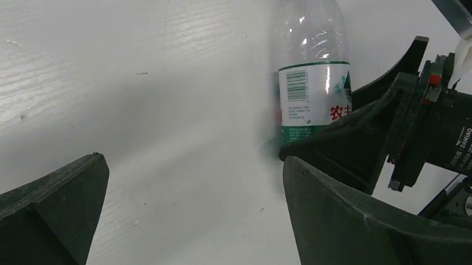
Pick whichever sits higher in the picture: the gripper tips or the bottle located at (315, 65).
the bottle located at (315, 65)
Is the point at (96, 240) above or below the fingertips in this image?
below
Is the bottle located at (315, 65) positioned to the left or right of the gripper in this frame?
right
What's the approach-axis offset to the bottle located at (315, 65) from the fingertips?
about 14.2cm
